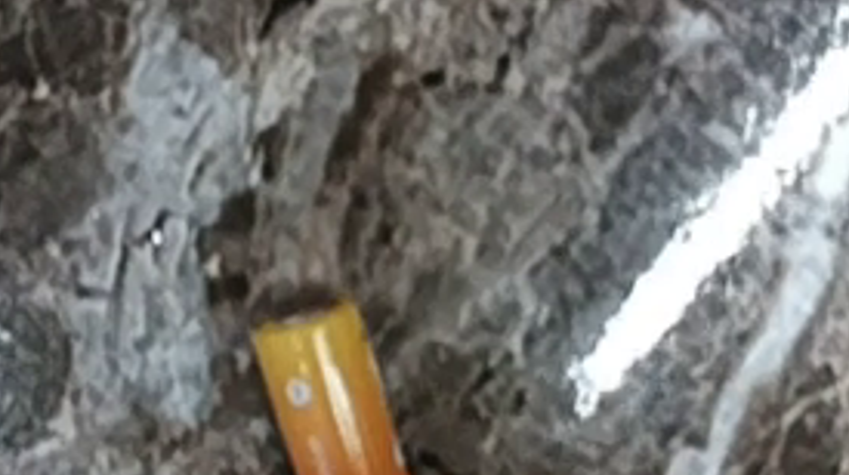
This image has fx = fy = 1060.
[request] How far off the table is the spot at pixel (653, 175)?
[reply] 0.0 centimeters.
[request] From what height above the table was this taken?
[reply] 10.2 centimeters.
